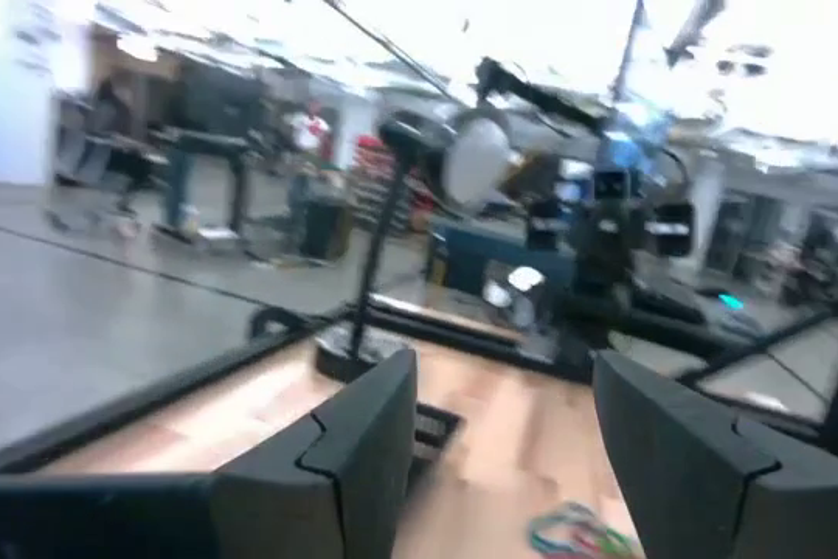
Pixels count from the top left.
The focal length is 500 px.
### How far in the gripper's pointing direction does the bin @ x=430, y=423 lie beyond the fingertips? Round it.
approx. 26 cm

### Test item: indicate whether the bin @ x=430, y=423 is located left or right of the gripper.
left

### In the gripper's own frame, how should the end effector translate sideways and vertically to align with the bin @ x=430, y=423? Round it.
left 4 cm / down 20 cm

